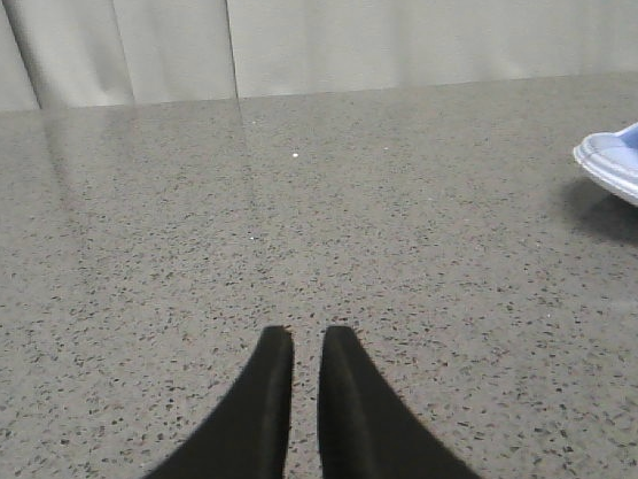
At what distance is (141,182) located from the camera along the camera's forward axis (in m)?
0.428

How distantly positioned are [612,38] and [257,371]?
1.997 feet

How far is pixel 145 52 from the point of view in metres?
0.590

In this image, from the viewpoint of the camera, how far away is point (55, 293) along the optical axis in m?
0.297

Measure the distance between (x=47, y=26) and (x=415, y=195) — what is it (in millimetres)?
457

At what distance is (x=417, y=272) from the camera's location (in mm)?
288

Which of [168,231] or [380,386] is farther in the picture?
[168,231]

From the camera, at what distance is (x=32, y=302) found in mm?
292

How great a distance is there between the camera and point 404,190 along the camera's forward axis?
14.86 inches

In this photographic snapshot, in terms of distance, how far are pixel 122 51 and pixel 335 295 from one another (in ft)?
1.460

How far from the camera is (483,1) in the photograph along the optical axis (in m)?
0.562

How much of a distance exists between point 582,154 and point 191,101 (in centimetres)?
43.8

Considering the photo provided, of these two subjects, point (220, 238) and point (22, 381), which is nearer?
point (22, 381)

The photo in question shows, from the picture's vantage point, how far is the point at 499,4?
0.562 meters

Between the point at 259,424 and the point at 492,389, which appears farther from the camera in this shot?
the point at 492,389

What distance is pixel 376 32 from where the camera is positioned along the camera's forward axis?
582mm

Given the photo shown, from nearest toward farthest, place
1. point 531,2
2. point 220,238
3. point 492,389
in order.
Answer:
1. point 492,389
2. point 220,238
3. point 531,2

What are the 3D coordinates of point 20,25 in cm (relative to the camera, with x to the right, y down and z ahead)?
(-31.9, -22.8, 59.1)

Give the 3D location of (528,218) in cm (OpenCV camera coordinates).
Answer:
(11.9, -1.2, 32.7)

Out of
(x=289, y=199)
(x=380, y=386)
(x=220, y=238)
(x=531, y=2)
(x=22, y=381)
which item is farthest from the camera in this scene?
(x=531, y=2)

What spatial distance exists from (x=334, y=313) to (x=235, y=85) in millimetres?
412

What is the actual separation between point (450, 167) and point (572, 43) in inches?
11.01

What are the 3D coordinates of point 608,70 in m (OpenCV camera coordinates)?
(0.299, -0.174, 0.586)
